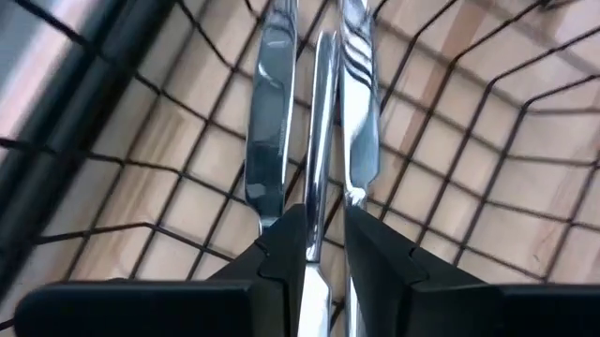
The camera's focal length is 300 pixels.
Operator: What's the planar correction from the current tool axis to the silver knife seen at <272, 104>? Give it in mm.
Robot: left 24, up 37
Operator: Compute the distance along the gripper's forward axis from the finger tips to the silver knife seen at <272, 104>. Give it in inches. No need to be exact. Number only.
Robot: 2
